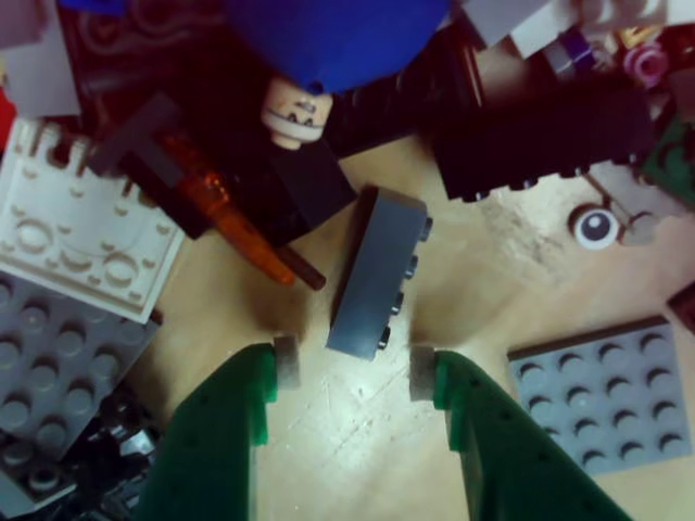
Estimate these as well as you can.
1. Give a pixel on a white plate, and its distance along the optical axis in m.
(83, 233), 0.102 metres
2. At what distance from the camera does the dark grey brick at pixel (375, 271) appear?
approximately 0.114 metres
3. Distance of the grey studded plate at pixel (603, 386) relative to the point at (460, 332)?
approximately 0.051 metres
